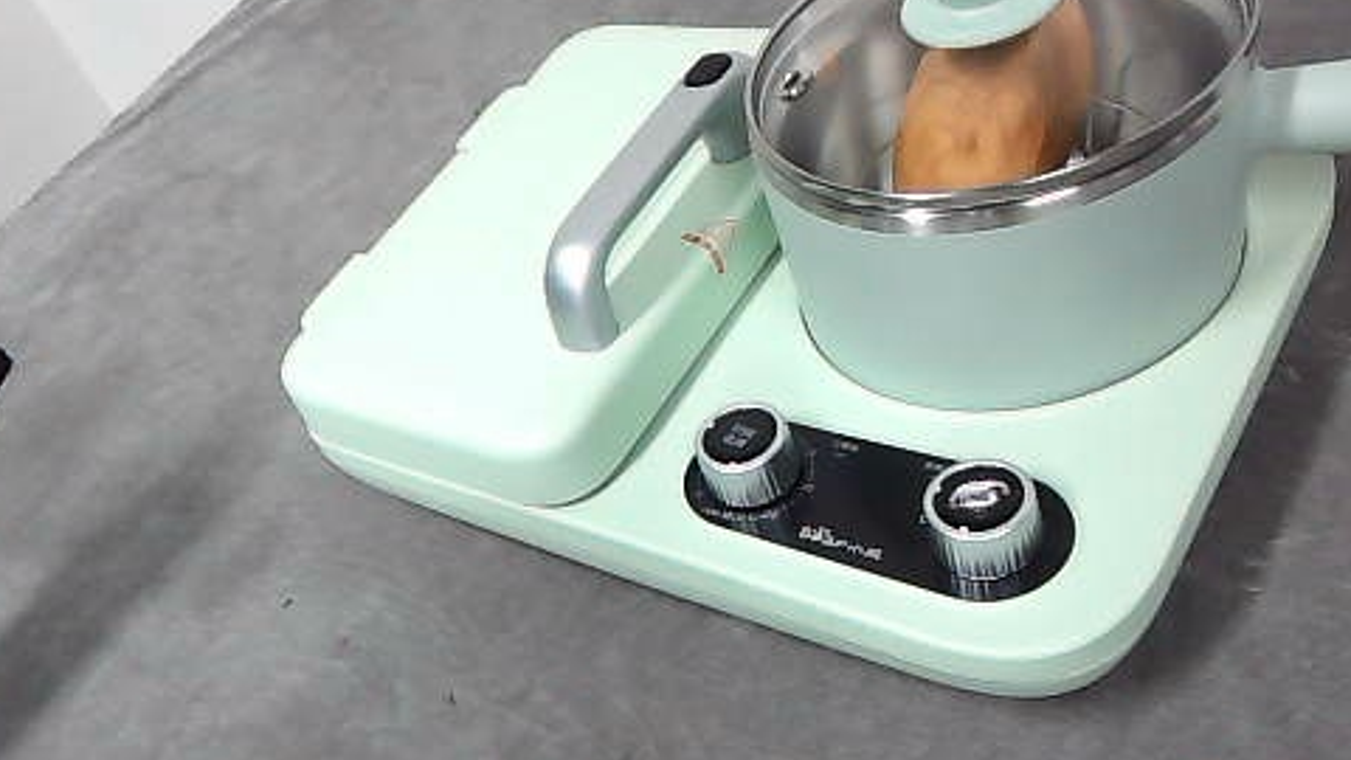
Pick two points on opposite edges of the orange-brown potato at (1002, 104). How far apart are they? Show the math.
Physical size: about 6.9 cm
Opposite edges: (895, 149), (1093, 67)
Size in pixels = sqrt((1093 - 895)^2 + (149 - 67)^2) = 214 px
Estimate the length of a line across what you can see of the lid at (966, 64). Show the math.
Physical size: about 14.9 cm
Opposite edges: (755, 64), (1237, 64)
Size in pixels = 1237 - 755 = 482 px
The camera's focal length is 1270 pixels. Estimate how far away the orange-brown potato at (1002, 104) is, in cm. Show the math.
Depth = focal length * physical size / size in pixels = 1270 * 6.9 / 214 = 40.9 cm
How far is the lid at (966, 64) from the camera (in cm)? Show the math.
Depth = focal length * physical size / size in pixels = 1270 * 14.9 / 482 = 39.3 cm
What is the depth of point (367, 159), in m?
0.795
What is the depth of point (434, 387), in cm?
49.0
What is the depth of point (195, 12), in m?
1.385
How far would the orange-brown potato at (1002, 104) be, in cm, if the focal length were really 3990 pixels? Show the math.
Depth = focal length * physical size / size in pixels = 3990 * 6.9 / 214 = 128.6 cm
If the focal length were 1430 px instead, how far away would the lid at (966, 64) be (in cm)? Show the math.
Depth = focal length * physical size / size in pixels = 1430 * 14.9 / 482 = 44.2 cm
